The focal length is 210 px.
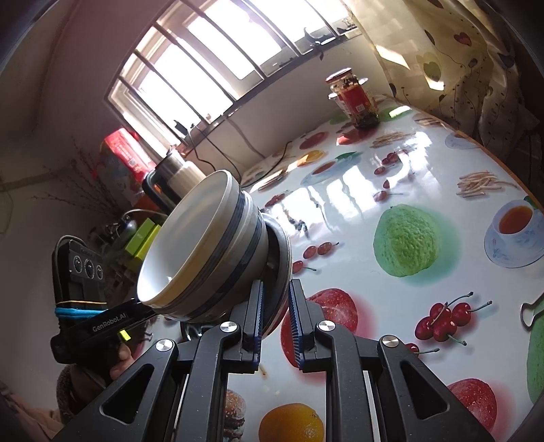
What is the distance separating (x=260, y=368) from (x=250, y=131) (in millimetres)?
699

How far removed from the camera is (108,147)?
0.593 meters

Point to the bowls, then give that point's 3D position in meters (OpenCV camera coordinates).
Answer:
(204,248), at (-0.032, 0.008, 0.095)

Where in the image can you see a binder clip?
(530,311)

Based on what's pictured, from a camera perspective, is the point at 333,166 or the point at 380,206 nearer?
the point at 380,206

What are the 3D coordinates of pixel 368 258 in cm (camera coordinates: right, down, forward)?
(9.7, 2.8, 19.3)

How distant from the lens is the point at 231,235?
4.14 inches

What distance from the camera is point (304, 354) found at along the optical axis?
2.60 inches

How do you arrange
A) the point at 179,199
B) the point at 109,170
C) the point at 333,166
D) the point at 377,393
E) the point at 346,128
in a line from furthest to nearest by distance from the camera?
the point at 109,170 > the point at 179,199 > the point at 346,128 > the point at 333,166 > the point at 377,393

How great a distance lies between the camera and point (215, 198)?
165 mm

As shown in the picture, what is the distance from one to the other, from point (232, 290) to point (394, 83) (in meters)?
0.619

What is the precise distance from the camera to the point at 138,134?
715 millimetres

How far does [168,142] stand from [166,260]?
2.892ft

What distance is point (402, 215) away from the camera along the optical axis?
0.194m

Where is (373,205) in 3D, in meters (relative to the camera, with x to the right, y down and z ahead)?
(0.125, -0.032, 0.235)

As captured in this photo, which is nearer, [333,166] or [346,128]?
[333,166]

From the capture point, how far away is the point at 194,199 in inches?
7.01

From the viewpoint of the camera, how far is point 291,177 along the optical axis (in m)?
0.442

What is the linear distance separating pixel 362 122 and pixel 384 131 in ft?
0.199
